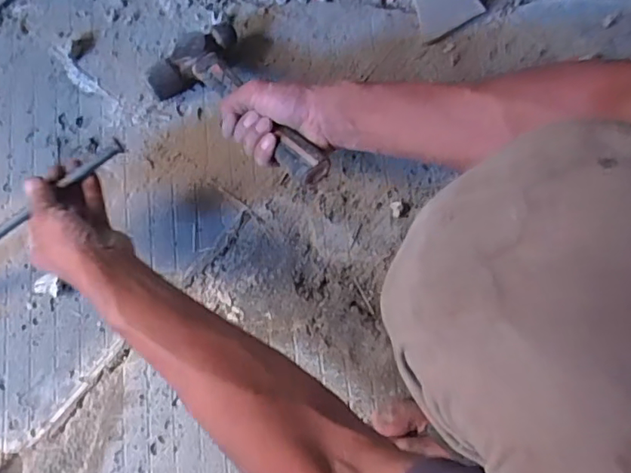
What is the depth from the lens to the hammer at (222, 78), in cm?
55.2
